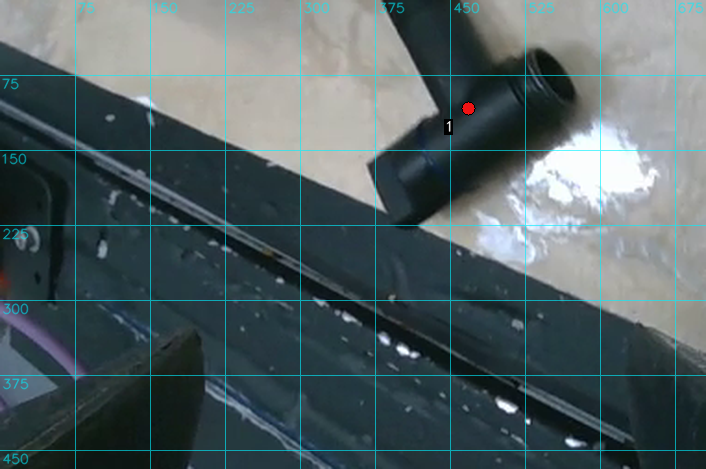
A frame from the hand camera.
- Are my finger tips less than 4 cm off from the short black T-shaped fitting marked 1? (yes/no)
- no
